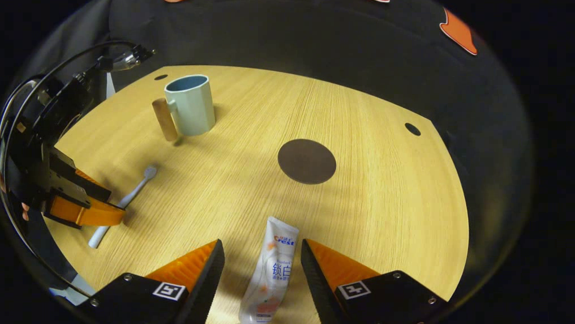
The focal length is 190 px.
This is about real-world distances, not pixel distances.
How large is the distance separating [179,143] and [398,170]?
1.340 ft

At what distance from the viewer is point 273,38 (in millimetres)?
408

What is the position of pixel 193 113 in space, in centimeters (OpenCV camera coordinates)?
(-15.4, -9.5, 26.3)

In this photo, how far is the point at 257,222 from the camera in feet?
0.672

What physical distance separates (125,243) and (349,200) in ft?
1.068

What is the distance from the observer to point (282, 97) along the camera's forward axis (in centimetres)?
41.5

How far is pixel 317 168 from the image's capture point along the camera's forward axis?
27.5cm

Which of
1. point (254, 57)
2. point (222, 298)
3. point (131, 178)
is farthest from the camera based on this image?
point (254, 57)

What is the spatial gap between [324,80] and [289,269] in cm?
56.1

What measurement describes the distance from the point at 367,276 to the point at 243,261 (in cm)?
14.2

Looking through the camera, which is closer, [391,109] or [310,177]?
[310,177]

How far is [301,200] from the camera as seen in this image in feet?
0.770

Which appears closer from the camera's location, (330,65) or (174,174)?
(174,174)

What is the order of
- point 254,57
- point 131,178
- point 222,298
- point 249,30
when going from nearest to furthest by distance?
point 222,298, point 131,178, point 249,30, point 254,57

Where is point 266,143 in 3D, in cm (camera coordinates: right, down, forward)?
(-3.5, -3.6, 30.0)

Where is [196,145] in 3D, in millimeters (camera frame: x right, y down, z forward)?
(-155, -34, 279)

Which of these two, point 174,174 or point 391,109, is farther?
point 391,109

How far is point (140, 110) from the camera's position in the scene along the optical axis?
0.334m

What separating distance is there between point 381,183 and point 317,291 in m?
0.240

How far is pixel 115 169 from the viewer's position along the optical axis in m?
0.214

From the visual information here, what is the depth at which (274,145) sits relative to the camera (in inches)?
11.77

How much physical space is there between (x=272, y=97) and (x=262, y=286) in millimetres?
417

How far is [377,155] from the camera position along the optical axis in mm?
317
